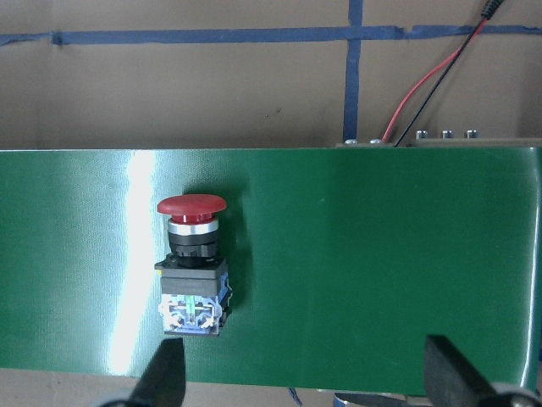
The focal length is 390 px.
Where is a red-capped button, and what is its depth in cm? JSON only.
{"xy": [192, 208], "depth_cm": 22.3}
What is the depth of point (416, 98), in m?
0.292
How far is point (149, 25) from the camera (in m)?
0.310
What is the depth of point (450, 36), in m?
0.286
